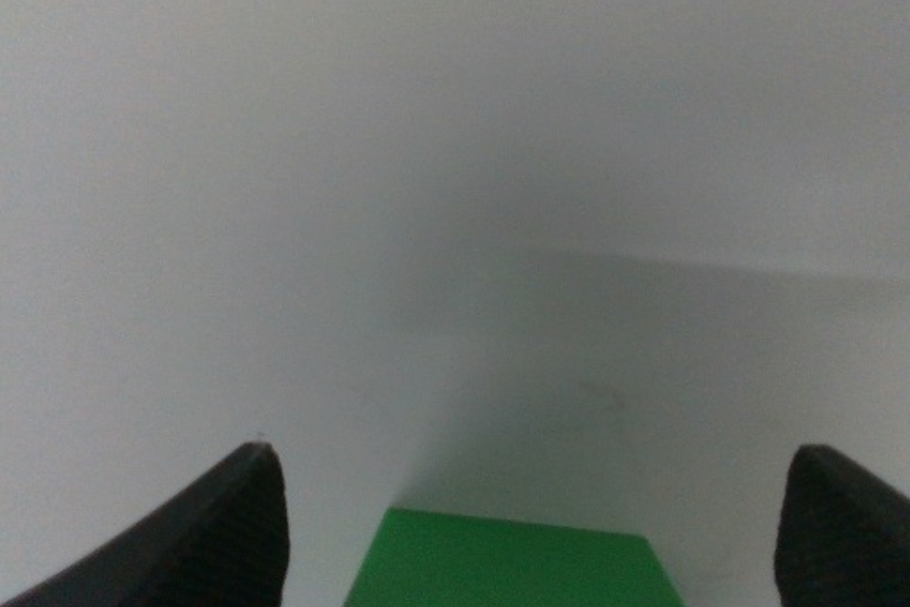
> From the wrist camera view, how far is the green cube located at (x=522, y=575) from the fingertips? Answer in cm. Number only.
3.1
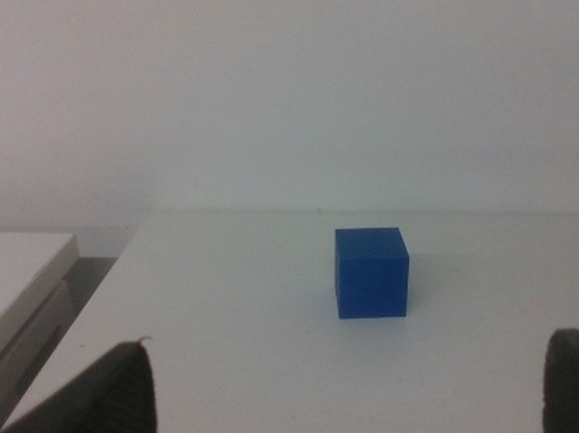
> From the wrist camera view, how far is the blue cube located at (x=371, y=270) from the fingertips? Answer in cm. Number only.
32.5
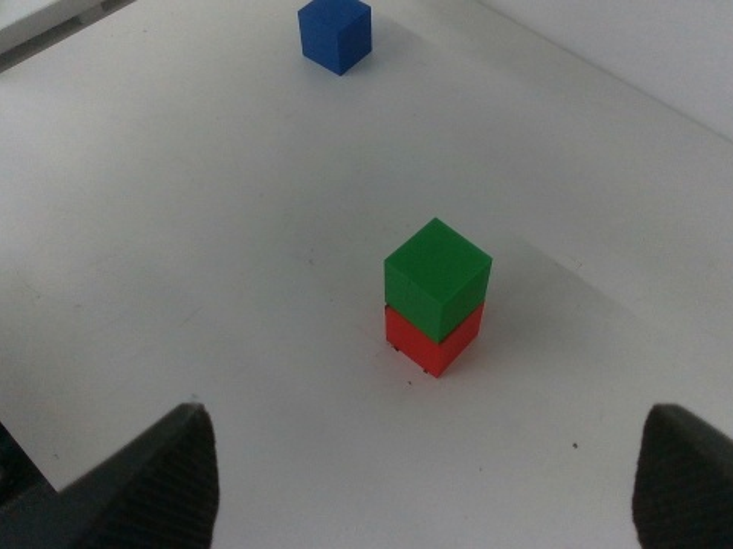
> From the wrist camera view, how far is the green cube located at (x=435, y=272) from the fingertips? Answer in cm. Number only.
30.8
